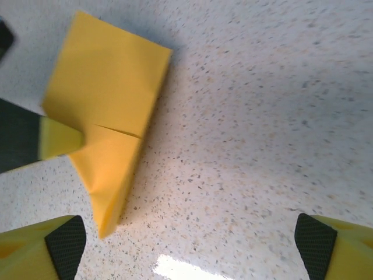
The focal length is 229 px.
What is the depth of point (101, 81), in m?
0.21
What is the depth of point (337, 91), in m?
0.17
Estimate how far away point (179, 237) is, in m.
0.21
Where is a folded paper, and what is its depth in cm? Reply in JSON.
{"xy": [110, 93], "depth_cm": 21.2}
